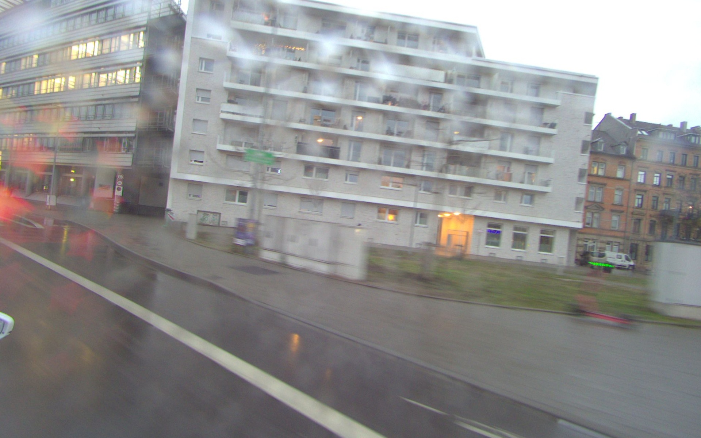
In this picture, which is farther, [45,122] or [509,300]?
[45,122]

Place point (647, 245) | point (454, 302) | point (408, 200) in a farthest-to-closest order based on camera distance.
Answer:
point (647, 245) > point (408, 200) > point (454, 302)

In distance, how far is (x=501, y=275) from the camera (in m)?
16.1

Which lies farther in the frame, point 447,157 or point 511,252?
point 511,252

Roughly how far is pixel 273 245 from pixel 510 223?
30776mm

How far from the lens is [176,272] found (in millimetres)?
8434

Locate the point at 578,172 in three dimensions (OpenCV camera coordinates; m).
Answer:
(22.63, -5.38, 35.92)

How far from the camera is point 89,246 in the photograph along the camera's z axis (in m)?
38.8

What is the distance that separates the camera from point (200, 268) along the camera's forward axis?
8992mm

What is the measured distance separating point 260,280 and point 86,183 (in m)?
40.5

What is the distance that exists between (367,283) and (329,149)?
2610 cm

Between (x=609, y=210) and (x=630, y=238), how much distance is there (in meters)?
4.91

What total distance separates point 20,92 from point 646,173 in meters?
82.7

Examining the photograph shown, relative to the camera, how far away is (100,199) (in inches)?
1400

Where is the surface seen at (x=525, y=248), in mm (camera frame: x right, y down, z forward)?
(17580, 1871, 36406)

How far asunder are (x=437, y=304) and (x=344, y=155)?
92.0ft

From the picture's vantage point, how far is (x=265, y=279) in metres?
8.43

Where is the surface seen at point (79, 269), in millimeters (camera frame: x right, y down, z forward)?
(-5713, 827, 7546)

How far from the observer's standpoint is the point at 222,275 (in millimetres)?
8322

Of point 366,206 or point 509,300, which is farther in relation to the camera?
point 366,206

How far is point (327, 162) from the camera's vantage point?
110 feet

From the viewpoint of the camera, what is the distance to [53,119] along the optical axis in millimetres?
44155

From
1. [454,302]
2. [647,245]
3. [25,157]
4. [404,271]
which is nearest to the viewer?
[454,302]
